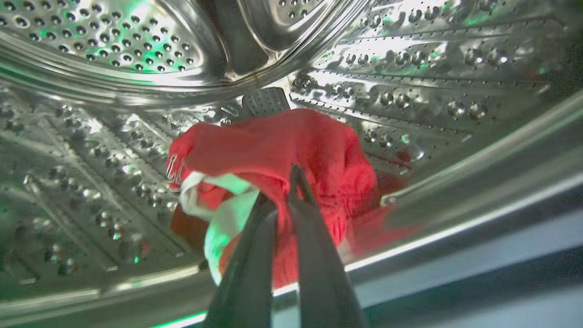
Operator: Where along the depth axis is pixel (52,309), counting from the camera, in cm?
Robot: Around 10.5 centimetres.
